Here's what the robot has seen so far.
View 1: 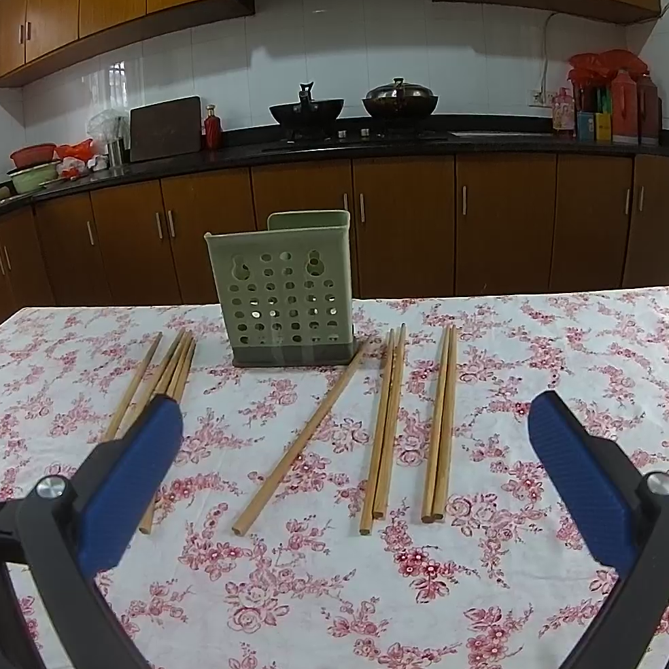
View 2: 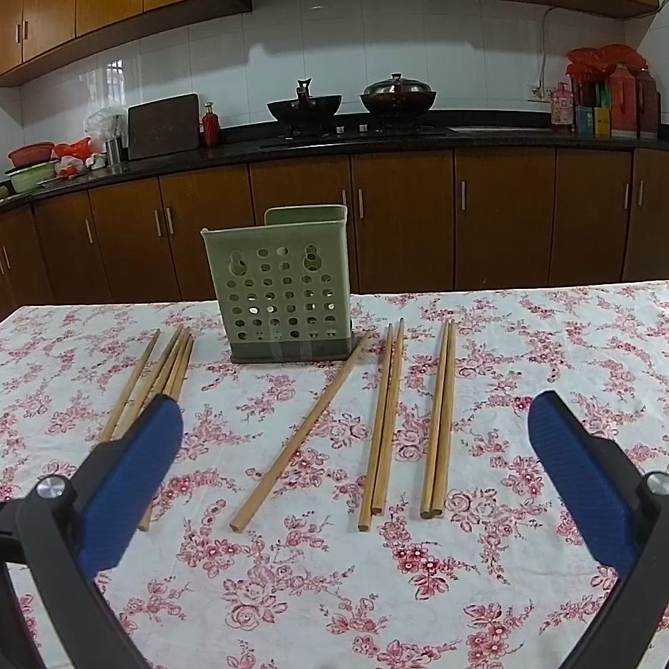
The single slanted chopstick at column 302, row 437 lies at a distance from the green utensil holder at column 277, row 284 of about 15 cm.
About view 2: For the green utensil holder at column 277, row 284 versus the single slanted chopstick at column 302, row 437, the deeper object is the green utensil holder.
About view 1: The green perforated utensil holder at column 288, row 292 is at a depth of 39 cm.
